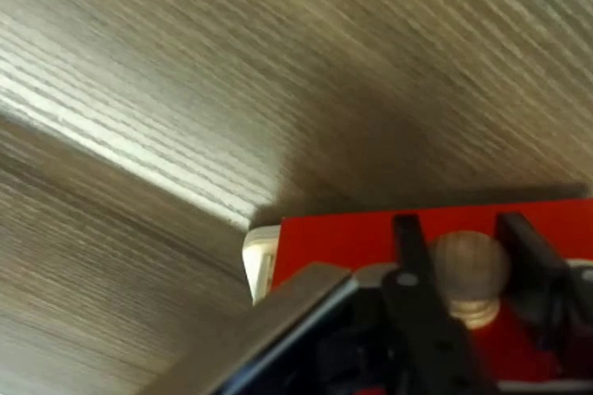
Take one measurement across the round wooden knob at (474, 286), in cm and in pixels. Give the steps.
Actual size ≈ 2.6 cm
Edges: (466, 231), (481, 326)
Size in pixels = sqrt((481 - 466)^2 + (326 - 231)^2) = 96 px
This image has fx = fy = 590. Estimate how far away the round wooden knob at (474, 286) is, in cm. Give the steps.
Distance = focal length * actual size / size in pixels = 590 * 2.6 / 96 = 16.0 cm
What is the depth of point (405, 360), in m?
0.101
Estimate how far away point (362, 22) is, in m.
0.177
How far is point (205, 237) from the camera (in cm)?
22.8
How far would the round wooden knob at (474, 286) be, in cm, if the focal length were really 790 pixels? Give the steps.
Distance = focal length * actual size / size in pixels = 790 * 2.6 / 96 = 21.4 cm
